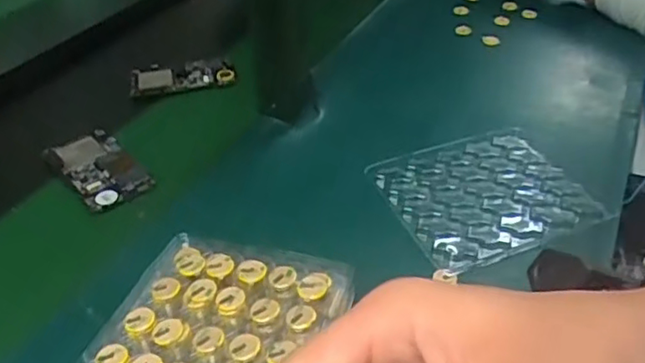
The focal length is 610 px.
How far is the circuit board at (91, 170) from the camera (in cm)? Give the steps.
Edge pixels: (42, 153), (154, 184)
True size ≈ 11.3 cm
Size in pixels = √((154 - 42)² + (184 - 153)²) = 116 px
Distance from the camera = focal length × true size / size in pixels = 610 × 11.3 / 116 = 59.4 cm
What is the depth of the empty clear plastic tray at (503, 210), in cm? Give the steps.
Edge pixels: (364, 171), (613, 215)
True size ≈ 22.4 cm
Size in pixels = √((613 - 364)² + (215 - 171)²) = 253 px
Distance from the camera = focal length × true size / size in pixels = 610 × 22.4 / 253 = 54.0 cm
